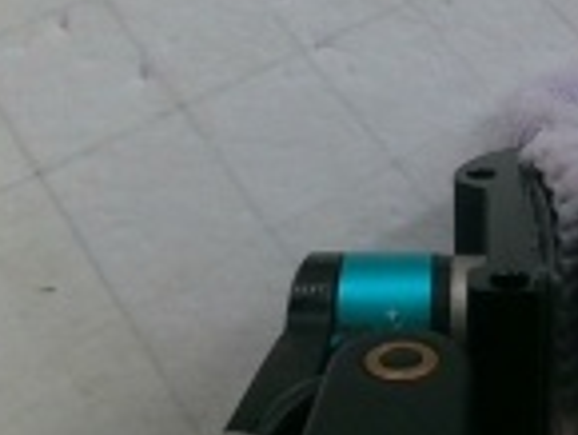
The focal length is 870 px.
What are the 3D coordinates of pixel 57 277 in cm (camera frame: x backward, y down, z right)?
(-11.2, 0.7, -2.7)

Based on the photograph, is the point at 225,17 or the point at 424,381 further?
the point at 225,17

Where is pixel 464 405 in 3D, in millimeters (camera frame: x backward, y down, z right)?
(-65, 14, 13)

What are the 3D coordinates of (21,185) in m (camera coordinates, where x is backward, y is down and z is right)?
(-0.119, -0.004, -0.033)

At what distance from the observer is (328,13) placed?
13.3 centimetres

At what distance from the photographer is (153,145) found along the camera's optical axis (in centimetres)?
12.1

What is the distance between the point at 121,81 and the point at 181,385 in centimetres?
4.5

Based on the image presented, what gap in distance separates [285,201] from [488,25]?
0.045 meters

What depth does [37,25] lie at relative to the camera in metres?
0.132

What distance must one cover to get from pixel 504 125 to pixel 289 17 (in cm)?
3.7

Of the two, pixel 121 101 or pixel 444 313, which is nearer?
pixel 444 313

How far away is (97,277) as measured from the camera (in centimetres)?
11.2

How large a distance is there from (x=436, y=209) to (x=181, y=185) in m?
0.033

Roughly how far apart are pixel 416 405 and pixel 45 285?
0.060 metres

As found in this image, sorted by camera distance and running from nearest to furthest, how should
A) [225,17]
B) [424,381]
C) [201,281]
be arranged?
[424,381]
[201,281]
[225,17]

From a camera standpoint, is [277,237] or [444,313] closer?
[444,313]

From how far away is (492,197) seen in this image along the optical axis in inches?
3.48

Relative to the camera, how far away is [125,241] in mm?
114

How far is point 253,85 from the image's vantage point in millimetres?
126

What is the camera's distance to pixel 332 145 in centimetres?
12.1

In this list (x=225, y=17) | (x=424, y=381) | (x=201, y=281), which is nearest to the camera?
(x=424, y=381)

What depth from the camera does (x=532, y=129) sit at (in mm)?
115

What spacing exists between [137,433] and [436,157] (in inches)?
2.05
